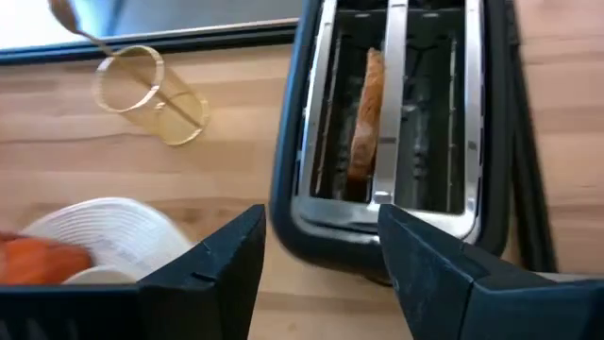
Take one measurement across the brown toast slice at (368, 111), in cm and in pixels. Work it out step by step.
Actual size ≈ 8.0 cm
Edges: (359, 180), (377, 50)
Apparent size = √((377 − 359)² + (180 − 50)²) = 131 px
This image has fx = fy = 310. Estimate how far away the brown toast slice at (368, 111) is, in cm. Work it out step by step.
Distance from the camera = focal length × actual size ÷ apparent size = 310 × 8.0 ÷ 131 = 18.9 cm
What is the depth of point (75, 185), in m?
0.444
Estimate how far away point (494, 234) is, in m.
0.157
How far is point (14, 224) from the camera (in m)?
0.448
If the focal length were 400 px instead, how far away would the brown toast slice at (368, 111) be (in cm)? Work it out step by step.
Distance from the camera = focal length × actual size ÷ apparent size = 400 × 8.0 ÷ 131 = 24.4 cm
